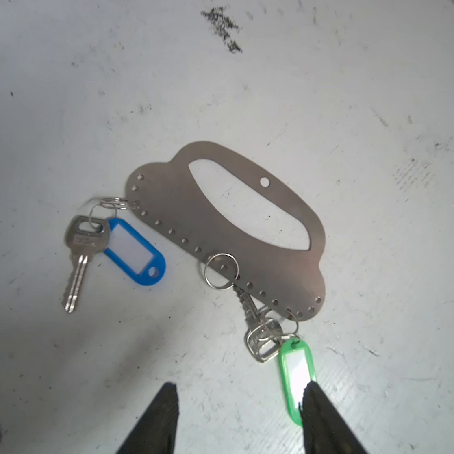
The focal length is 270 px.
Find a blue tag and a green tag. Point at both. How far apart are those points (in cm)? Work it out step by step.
Blue tag: at (143, 263), depth ≈ 17.3 cm
Green tag: at (297, 368), depth ≈ 17.7 cm
Gap in the image plane ≈ 11.7 cm
Depth gap = 17.7 - 17.3 = 0.4 cm
Distance = √(gap in the image plane² + depth gap²) = √(11.7² + 0.4²) = 11.7 cm
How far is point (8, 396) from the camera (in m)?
0.14
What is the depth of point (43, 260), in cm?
16.1
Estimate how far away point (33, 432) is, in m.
0.14
